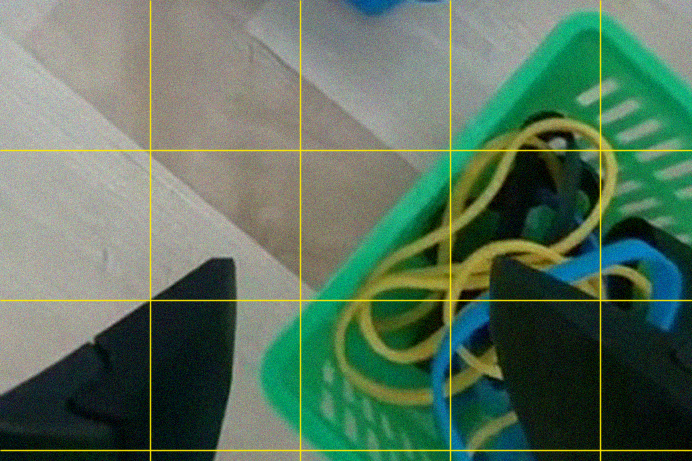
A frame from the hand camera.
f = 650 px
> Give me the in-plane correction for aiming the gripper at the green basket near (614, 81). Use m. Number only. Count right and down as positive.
0.062, -0.023
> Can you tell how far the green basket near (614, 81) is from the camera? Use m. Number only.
0.154
